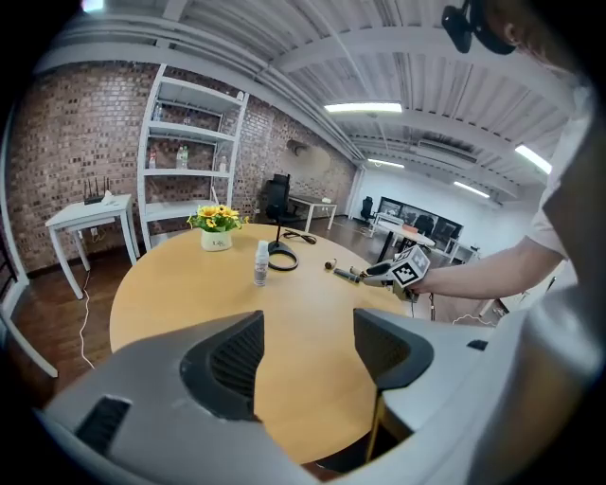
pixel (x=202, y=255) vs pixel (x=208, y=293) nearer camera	Pixel (x=208, y=293)
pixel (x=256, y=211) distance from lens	272 centimeters
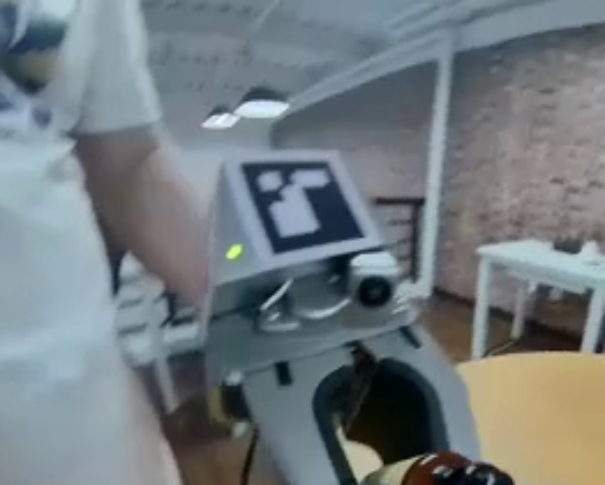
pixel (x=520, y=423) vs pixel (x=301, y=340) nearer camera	Pixel (x=301, y=340)
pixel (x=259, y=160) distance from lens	18 centimeters
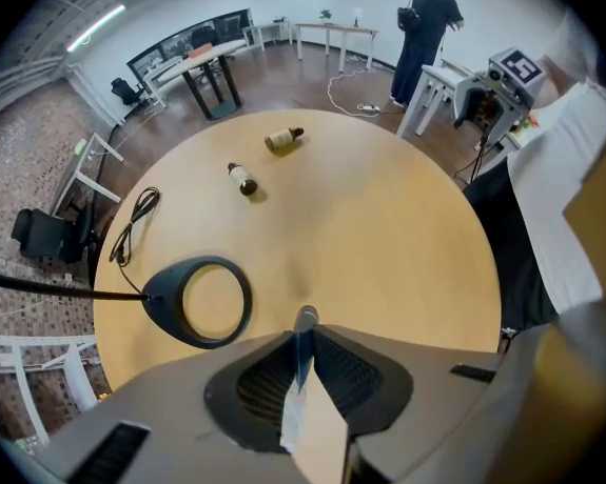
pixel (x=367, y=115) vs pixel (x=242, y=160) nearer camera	Pixel (x=242, y=160)
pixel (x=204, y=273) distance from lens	23 centimeters
